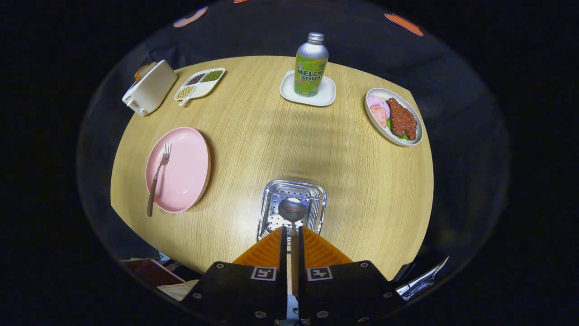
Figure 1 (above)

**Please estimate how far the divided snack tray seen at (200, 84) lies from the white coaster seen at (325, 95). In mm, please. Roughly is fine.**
373

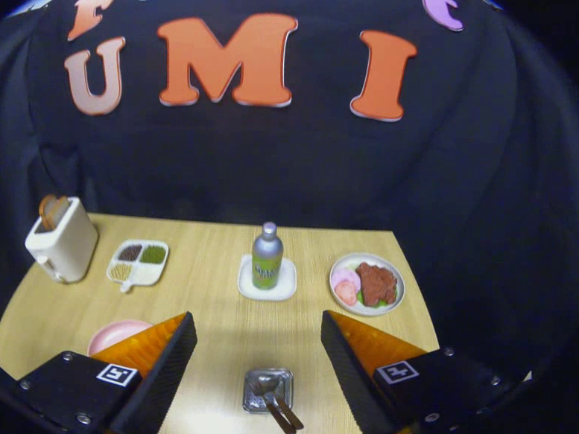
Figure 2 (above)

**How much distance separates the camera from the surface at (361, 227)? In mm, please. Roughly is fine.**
801

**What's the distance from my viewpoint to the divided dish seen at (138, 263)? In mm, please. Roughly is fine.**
518

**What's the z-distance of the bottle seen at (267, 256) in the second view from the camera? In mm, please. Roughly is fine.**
443

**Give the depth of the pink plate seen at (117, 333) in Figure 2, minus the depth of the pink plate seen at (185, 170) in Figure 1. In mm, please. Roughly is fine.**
80

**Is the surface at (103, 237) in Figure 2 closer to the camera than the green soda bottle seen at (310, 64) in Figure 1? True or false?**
False.

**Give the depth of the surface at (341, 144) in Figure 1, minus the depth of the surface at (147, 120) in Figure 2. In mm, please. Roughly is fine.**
-232

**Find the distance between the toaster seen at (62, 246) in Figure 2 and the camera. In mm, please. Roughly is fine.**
379

